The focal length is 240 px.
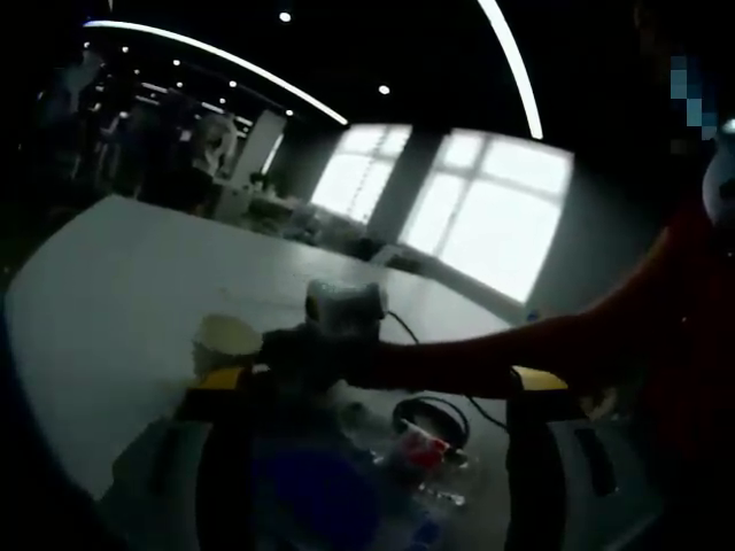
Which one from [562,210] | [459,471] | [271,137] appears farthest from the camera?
[271,137]

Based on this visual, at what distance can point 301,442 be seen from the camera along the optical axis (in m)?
0.187

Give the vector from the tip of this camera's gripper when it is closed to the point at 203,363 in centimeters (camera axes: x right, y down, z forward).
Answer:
(-13.7, 2.5, 2.4)

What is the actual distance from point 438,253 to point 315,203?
274.6 cm

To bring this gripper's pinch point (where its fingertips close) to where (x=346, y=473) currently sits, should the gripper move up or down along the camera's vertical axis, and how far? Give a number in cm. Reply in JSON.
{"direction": "down", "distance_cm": 14.2}

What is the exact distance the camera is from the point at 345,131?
4.314 meters

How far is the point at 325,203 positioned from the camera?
4.243 meters

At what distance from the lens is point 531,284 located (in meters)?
2.031

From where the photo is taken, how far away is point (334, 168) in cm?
429.8

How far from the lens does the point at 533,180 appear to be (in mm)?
2096

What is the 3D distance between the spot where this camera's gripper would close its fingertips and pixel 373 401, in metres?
0.234

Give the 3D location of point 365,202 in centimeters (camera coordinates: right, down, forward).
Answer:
(-17.7, -101.5, 363.9)

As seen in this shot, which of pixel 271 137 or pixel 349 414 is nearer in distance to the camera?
pixel 349 414

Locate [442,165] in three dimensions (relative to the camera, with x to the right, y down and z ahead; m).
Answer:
(0.841, -1.326, 2.866)

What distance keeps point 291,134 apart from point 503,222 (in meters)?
5.140

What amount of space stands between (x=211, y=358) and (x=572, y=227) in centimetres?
265.4

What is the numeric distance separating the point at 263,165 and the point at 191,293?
5.571 m

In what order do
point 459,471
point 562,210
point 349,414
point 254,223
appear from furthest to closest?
1. point 254,223
2. point 562,210
3. point 349,414
4. point 459,471

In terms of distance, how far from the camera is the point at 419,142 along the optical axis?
123.55 inches

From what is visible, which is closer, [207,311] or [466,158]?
[207,311]

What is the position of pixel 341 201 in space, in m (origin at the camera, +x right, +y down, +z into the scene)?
(-0.604, -1.142, 3.994)

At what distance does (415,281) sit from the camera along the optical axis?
5.302 ft

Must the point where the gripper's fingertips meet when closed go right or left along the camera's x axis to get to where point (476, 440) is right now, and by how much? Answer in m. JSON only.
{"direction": "right", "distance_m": 0.155}

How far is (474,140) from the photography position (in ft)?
8.502

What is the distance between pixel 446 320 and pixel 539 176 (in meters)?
2.184

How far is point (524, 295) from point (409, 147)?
2.543 m

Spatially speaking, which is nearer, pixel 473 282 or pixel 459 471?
pixel 459 471
